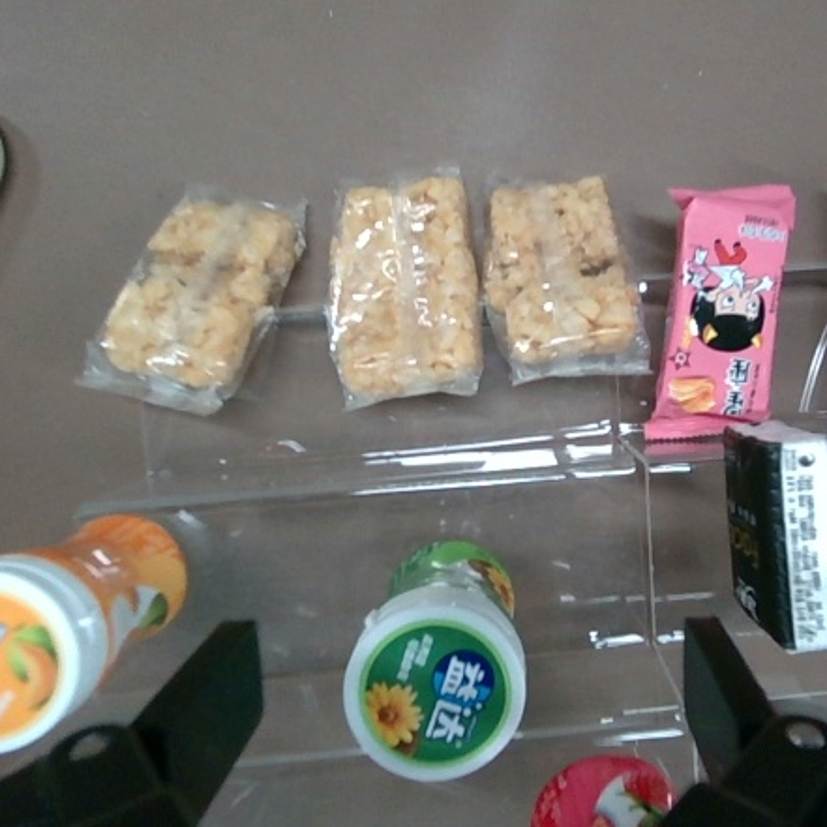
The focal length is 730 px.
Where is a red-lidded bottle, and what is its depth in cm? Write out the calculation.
Location: (601, 792)
Edge pixels: (541, 790), (672, 790)
Size in pixels = 672 - 541 = 131 px
True size ≈ 4.2 cm
Distance = focal length · true size / size in pixels = 730 · 4.2 / 131 = 23.4 cm
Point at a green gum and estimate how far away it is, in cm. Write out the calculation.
Location: (437, 679)
Edge pixels: (347, 662), (526, 662)
Size in pixels = 526 - 347 = 179 px
True size ≈ 5.3 cm
Distance = focal length · true size / size in pixels = 730 · 5.3 / 179 = 21.6 cm
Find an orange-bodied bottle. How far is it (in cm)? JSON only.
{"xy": [32, 638], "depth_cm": 20.6}
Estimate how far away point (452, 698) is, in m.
0.215
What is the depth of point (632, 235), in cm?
38.8
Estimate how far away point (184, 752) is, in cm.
10.9
